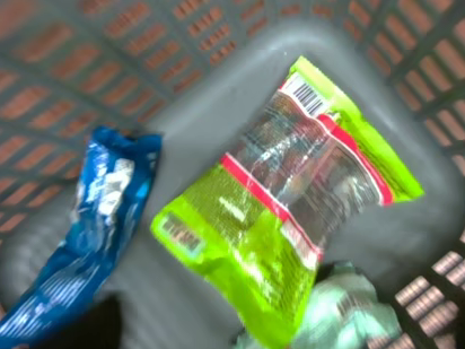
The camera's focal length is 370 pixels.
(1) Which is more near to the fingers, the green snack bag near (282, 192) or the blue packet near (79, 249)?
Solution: the green snack bag
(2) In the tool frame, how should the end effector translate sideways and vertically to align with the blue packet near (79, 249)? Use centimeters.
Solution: left: 16.3 cm / down: 10.4 cm
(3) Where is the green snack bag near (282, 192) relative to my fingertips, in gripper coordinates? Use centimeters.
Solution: left: 0.1 cm / down: 5.5 cm / forward: 17.1 cm
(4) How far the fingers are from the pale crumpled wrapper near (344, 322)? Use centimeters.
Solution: around 17.0 cm
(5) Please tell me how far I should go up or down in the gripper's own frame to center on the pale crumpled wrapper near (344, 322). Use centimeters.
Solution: down: 12.3 cm
